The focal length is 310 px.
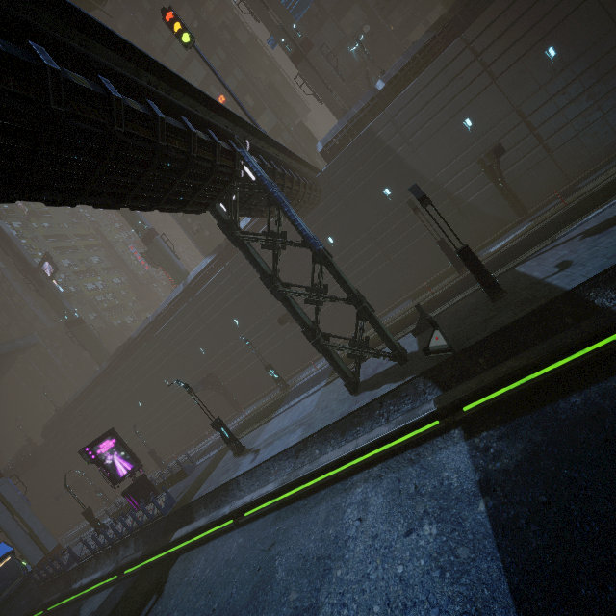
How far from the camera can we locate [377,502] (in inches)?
342

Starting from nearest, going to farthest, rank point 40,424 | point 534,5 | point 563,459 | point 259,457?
point 563,459, point 259,457, point 534,5, point 40,424

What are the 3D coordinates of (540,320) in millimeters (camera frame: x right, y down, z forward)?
(7205, 403, 9547)

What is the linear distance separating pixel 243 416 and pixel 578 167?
101 ft

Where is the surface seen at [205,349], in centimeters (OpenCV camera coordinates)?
(-1071, 438, 3219)

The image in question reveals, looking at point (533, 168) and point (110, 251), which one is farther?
point (110, 251)

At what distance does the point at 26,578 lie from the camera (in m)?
22.1

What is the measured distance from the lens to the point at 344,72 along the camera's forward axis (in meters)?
30.8

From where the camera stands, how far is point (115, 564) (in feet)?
56.5

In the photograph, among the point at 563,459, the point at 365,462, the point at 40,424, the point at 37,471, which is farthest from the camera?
the point at 40,424

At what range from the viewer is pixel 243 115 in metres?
35.6

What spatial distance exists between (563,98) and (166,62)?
3908 centimetres

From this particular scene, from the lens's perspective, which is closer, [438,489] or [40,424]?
[438,489]

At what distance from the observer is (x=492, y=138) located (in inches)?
815

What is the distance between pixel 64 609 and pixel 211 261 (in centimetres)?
2602

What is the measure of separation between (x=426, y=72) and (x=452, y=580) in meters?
26.4

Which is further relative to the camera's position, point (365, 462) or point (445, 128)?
point (445, 128)

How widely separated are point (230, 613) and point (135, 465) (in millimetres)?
15785

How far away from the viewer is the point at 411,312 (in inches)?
758

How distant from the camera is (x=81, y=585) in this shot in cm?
1820

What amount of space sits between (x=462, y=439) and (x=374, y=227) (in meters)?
18.6

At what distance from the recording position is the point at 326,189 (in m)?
24.5

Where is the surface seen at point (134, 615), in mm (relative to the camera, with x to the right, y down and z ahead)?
(-7073, 12519, 12539)
